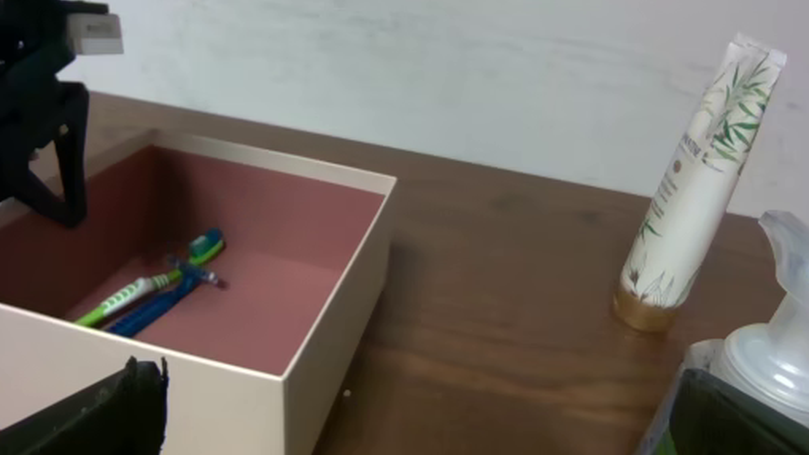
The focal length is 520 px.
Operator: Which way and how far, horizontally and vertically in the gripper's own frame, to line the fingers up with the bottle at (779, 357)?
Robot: Right: 0.130 m / down: 0.050 m.
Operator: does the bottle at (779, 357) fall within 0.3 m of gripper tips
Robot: Yes.
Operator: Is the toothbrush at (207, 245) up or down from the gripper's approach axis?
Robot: Down.
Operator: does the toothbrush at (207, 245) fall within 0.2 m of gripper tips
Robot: No.
